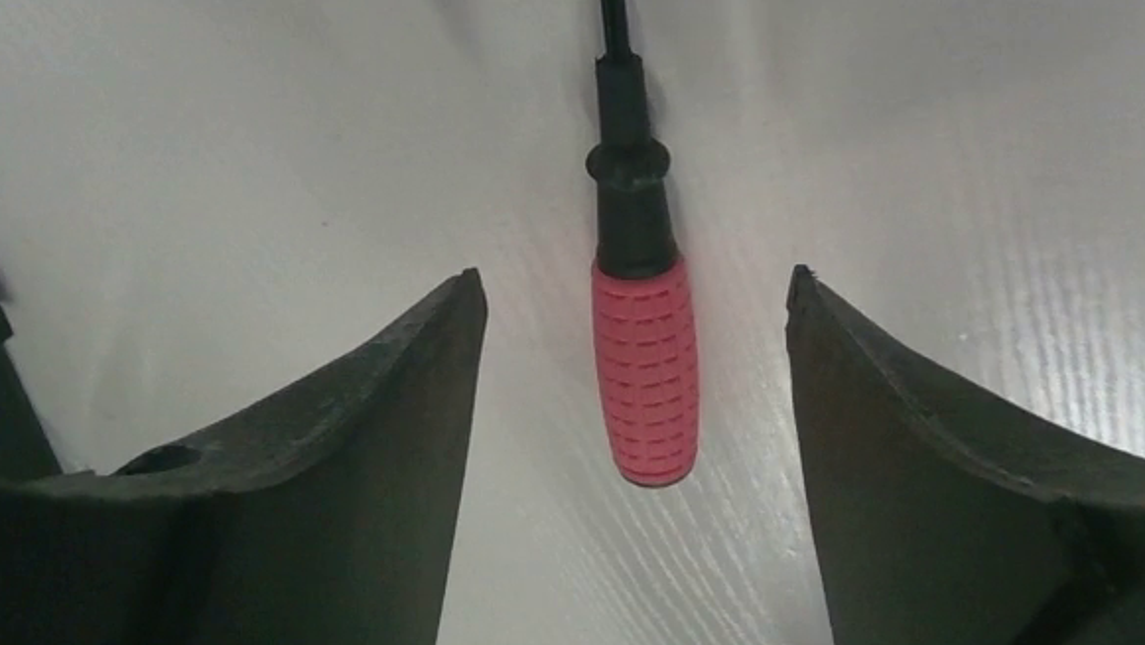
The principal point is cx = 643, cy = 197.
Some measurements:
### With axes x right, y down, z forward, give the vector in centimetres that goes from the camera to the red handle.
(0.0, 2.2, 17.3)

